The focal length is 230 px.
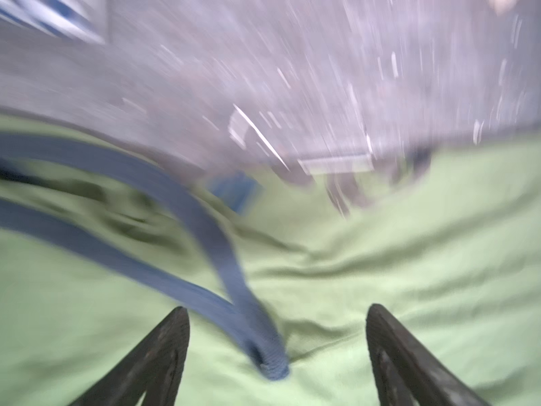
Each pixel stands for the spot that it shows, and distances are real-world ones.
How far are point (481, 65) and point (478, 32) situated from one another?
0.036 m

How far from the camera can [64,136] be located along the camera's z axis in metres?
0.159

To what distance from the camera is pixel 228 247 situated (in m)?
0.178

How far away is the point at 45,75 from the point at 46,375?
18.5 cm

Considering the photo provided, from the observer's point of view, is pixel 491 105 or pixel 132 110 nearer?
pixel 132 110

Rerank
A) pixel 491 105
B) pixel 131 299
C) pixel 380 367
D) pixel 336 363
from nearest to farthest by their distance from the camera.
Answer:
1. pixel 380 367
2. pixel 131 299
3. pixel 336 363
4. pixel 491 105

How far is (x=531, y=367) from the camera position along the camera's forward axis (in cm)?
23.1

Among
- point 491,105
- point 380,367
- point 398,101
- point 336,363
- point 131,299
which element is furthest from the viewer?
point 491,105

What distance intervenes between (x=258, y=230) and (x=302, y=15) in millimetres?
181

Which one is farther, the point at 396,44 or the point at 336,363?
the point at 396,44

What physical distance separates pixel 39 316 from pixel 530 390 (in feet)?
1.430

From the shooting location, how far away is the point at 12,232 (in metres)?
0.152

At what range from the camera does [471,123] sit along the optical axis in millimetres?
229

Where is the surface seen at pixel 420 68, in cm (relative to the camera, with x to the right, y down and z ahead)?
(15.1, -12.6, 21.9)

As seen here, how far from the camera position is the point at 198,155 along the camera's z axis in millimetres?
176

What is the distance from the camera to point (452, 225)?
0.710 ft

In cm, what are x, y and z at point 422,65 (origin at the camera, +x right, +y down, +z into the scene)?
(15.3, -12.9, 21.9)

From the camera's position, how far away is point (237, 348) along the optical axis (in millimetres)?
176

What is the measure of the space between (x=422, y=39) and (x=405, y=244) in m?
0.194

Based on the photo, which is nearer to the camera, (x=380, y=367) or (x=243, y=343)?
(x=380, y=367)

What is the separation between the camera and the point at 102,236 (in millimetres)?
162

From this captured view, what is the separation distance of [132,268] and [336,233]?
15.7 centimetres

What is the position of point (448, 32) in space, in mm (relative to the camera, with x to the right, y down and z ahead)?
(187, -167, 227)
